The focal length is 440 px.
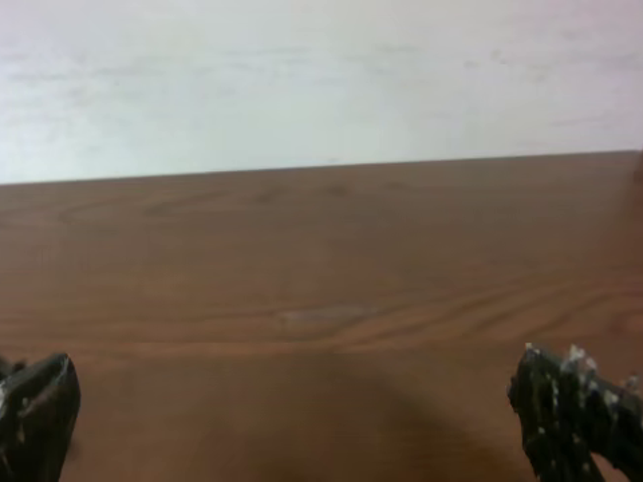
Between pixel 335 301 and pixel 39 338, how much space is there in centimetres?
24.1

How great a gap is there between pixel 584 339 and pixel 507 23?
0.40 metres

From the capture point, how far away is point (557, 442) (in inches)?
3.43

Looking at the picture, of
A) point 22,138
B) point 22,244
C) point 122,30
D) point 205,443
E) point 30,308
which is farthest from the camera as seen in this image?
point 22,138

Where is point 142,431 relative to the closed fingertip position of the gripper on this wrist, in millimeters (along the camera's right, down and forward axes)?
(-105, 86, 170)

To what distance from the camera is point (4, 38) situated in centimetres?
47.9

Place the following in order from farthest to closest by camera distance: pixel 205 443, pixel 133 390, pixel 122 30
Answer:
pixel 122 30 > pixel 133 390 > pixel 205 443

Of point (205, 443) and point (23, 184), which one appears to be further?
point (23, 184)

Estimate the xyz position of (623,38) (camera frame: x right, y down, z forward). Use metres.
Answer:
(0.384, -0.259, 0.581)

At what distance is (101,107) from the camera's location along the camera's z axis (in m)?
0.53

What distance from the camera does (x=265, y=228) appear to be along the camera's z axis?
0.47 metres

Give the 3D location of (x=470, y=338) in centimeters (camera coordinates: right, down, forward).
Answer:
(11.3, 7.4, 33.9)

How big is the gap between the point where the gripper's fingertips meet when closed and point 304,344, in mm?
239

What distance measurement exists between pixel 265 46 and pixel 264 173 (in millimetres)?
162

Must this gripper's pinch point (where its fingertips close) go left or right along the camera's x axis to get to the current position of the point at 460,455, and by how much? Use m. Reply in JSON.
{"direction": "right", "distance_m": 0.088}

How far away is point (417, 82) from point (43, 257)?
0.49 m

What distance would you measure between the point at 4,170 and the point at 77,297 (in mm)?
321

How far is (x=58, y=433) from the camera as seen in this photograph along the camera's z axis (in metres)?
0.08

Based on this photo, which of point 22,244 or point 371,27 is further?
point 371,27

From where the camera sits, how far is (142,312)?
35.5 centimetres

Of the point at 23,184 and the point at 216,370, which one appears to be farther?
the point at 23,184

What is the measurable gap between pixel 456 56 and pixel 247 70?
0.873 feet

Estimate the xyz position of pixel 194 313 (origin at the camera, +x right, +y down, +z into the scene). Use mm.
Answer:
(-106, 61, 355)

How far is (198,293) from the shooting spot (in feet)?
1.24

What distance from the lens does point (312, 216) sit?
49.6 centimetres

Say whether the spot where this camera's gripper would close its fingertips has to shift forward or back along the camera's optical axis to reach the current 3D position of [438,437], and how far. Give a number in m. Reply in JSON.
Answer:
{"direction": "forward", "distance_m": 0.174}

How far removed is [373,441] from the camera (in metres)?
0.27
